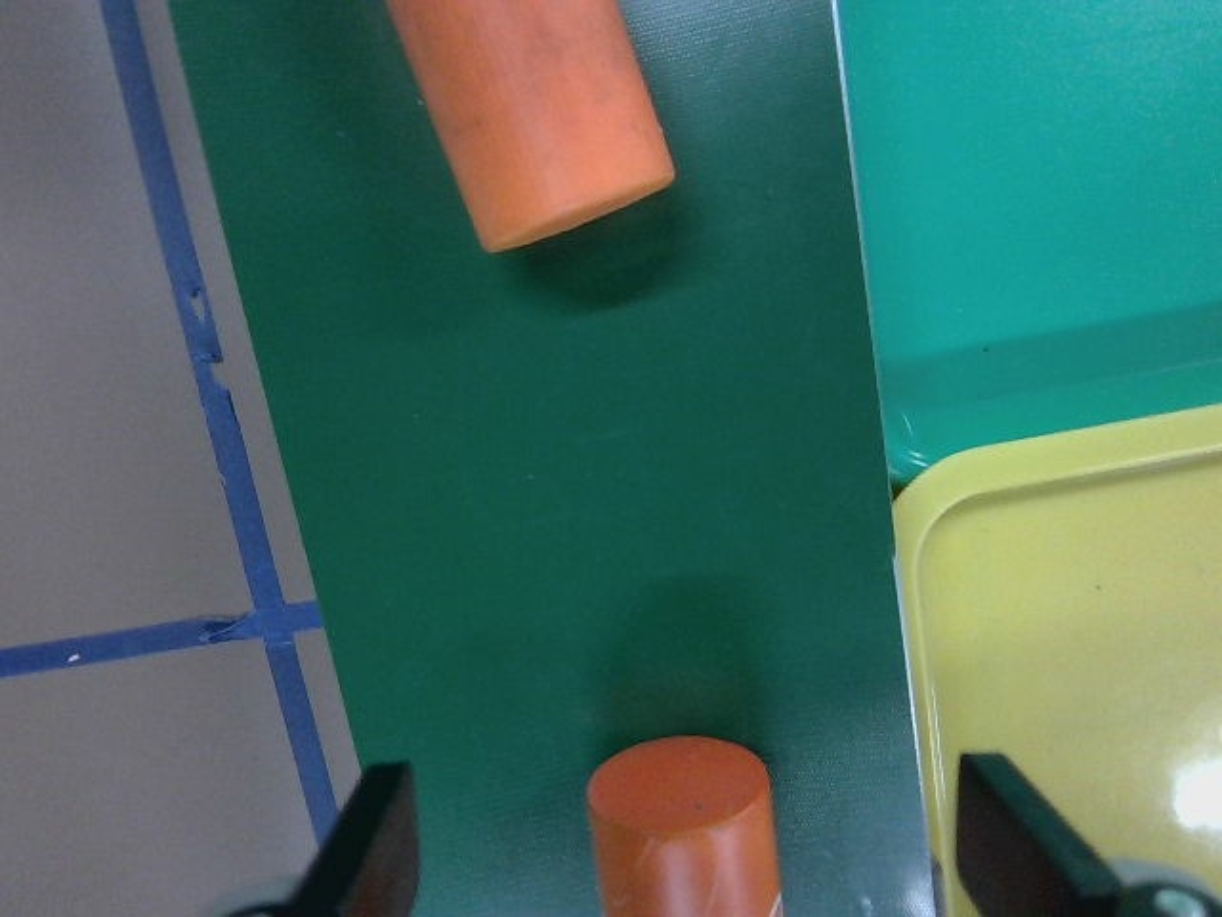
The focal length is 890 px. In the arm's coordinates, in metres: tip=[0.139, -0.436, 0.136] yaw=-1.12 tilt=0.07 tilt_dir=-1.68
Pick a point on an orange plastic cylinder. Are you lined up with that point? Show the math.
Orange plastic cylinder: pixel (680, 807)
Where the gripper would land: (643, 638)
Offset right in the image: about 0.005 m
Offset up in the image: about -0.028 m
Image right, in the arm's axes = (cos(yaw), sin(yaw)) = (cos(-1.12), sin(-1.12)) = (0.436, -0.900)
Image up, in the arm's axes = (-sin(yaw), cos(yaw)) = (0.900, 0.436)
Move = offset right * image right + offset up * image up = 0.005 * (0.436, -0.900) + (-0.028) * (0.900, 0.436) = (-0.023, -0.017) m
Target = tip + move = (0.139, -0.436) + (-0.023, -0.017) = (0.116, -0.453) m
Distance to move = sqrt((-0.023)^2 + (-0.017)^2) = 0.029 m
Lined up (within 0.02 m)? 0.029 >= 0.02, so no
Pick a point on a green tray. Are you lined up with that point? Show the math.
Green tray: pixel (1037, 142)
Where the gripper would land: (643, 638)
Offset right in the image: about 0.133 m
Offset up in the image: about 0.135 m
Image right, in the arm's axes = (cos(yaw), sin(yaw)) = (cos(-1.12), sin(-1.12)) = (0.436, -0.900)
Image up, in the arm's axes = (-sin(yaw), cos(yaw)) = (0.900, 0.436)
Move = offset right * image right + offset up * image up = 0.133 * (0.436, -0.900) + 0.135 * (0.900, 0.436) = (0.179, -0.061) m
Target = tip + move = (0.139, -0.436) + (0.179, -0.061) = (0.318, -0.497) m
Distance to move = sqrt(0.179^2 + (-0.061)^2) = 0.189 m
Lined up (within 0.02 m)? 0.189 >= 0.02, so no
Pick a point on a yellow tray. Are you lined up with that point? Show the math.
Yellow tray: pixel (1062, 553)
Where the gripper would land: (643, 638)
Offset right in the image: about 0.151 m
Offset up in the image: about -0.001 m
Image right, in the arm's axes = (cos(yaw), sin(yaw)) = (cos(-1.12), sin(-1.12)) = (0.436, -0.900)
Image up, in the arm's axes = (-sin(yaw), cos(yaw)) = (0.900, 0.436)
Move = offset right * image right + offset up * image up = 0.151 * (0.436, -0.900) + (-0.001) * (0.900, 0.436) = (0.065, -0.136) m
Target = tip + move = (0.139, -0.436) + (0.065, -0.136) = (0.204, -0.572) m
Distance to move = sqrt(0.065^2 + (-0.136)^2) = 0.151 m
Lined up (within 0.02 m)? 0.151 >= 0.02, so no
